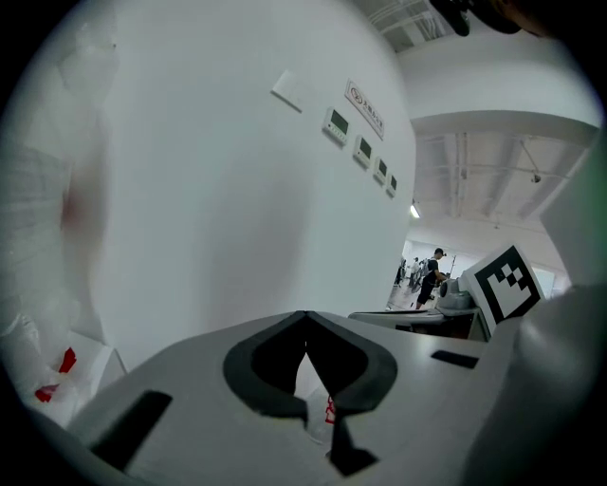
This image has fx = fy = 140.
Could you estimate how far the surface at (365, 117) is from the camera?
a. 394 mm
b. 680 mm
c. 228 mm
a
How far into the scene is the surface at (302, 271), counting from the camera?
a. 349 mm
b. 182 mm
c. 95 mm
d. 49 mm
a
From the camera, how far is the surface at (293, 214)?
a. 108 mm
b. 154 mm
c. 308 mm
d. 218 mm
c
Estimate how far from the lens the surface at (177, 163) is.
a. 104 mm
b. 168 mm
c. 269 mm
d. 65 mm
b
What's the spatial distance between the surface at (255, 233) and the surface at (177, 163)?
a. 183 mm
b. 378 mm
a
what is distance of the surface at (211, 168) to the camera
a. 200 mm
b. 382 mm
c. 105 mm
a
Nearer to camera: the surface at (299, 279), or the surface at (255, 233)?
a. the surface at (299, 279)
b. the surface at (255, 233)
b
